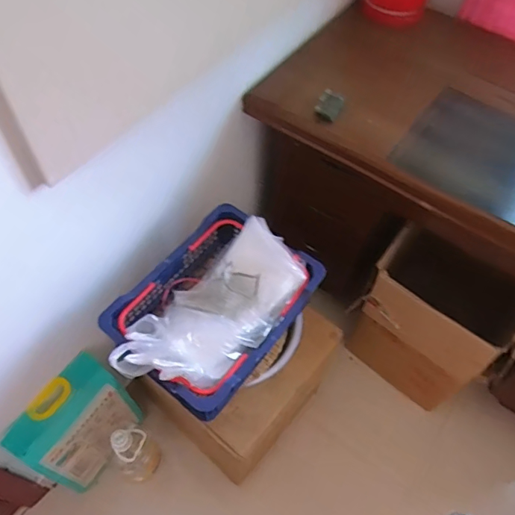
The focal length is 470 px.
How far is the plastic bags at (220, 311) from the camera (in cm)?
89.1
